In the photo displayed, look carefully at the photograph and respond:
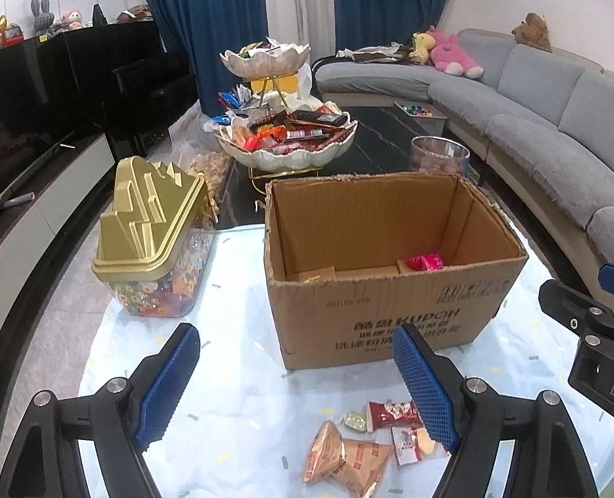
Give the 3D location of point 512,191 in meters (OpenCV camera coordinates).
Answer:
(1.006, -0.279, 1.142)

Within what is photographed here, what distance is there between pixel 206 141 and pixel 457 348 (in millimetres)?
602

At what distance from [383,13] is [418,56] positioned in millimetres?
587

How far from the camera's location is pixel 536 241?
39.02 inches

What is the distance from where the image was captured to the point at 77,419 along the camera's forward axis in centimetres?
5.2

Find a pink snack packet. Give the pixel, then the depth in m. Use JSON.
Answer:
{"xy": [424, 261], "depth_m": 0.356}

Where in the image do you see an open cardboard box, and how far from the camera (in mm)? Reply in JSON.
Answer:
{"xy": [394, 301], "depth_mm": 221}

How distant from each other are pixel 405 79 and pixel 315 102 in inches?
49.57

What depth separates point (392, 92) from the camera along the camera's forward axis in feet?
5.50

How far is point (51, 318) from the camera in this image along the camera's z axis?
0.82m

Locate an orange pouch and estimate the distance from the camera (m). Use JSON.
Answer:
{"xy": [346, 457], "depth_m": 0.200}

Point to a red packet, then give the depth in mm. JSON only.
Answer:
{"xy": [391, 415], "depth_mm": 245}

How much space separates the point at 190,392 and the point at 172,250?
0.17 meters

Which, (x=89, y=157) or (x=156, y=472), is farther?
(x=89, y=157)

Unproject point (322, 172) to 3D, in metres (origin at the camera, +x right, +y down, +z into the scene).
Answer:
(0.035, -0.169, 0.628)

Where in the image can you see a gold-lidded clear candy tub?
[153, 236]

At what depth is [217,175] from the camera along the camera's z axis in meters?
0.61

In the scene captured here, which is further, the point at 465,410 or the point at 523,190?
the point at 523,190

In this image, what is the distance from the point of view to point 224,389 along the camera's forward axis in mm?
288

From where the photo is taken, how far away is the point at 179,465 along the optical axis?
218 millimetres

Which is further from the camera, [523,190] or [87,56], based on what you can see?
[87,56]

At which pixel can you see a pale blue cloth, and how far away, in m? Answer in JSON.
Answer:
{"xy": [229, 401], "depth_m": 0.278}

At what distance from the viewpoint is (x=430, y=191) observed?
12.74 inches
